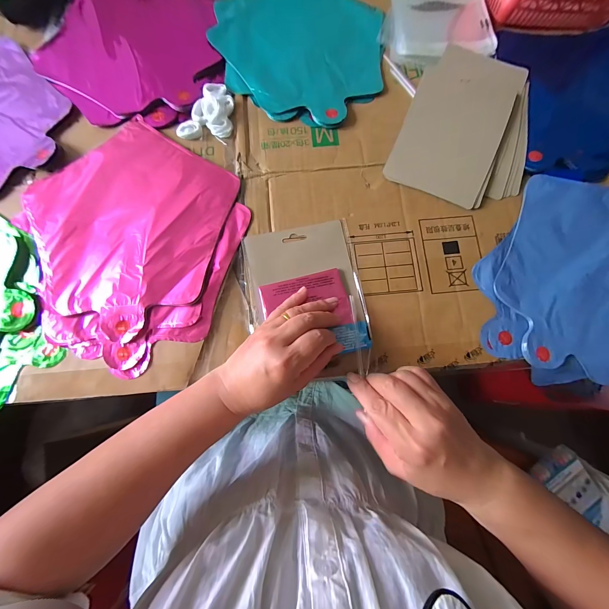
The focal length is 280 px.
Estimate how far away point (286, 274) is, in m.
0.30
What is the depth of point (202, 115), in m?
0.35
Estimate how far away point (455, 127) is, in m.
0.34
